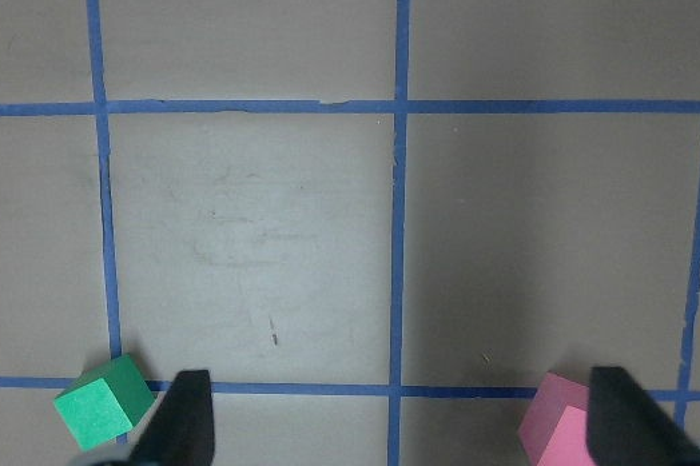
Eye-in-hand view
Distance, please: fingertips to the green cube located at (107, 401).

16.0 inches.

